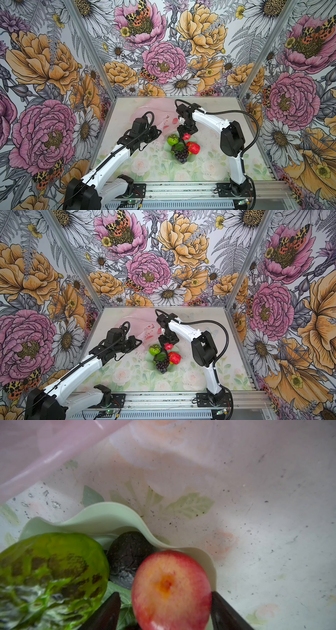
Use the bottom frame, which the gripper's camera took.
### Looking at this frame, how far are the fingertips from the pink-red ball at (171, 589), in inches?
Around 1.1 in

